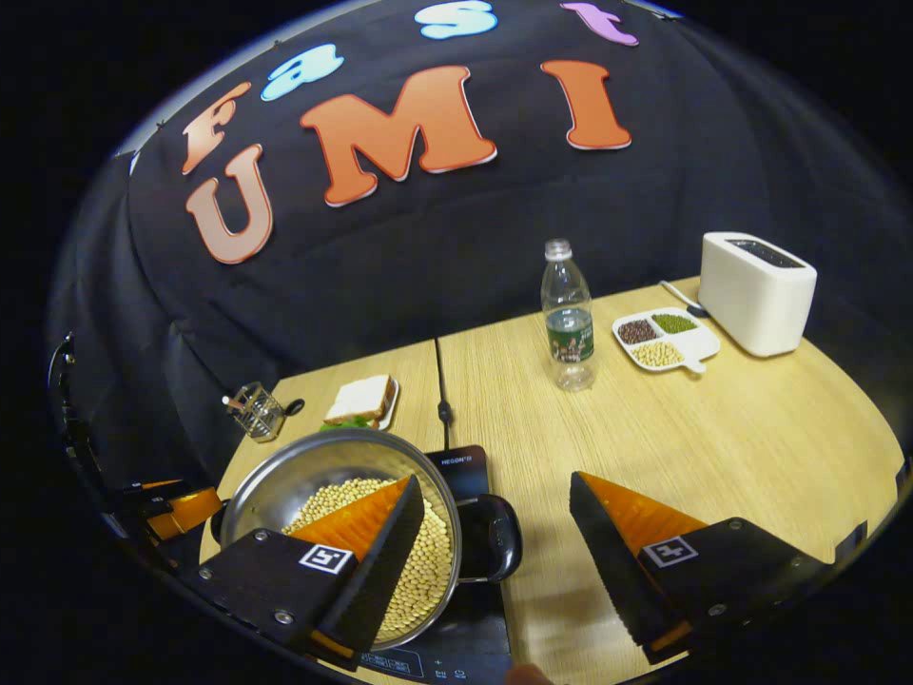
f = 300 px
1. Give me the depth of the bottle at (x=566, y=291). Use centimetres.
Estimated at 34.3 cm.
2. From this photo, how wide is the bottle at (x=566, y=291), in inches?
2.4 in or so.
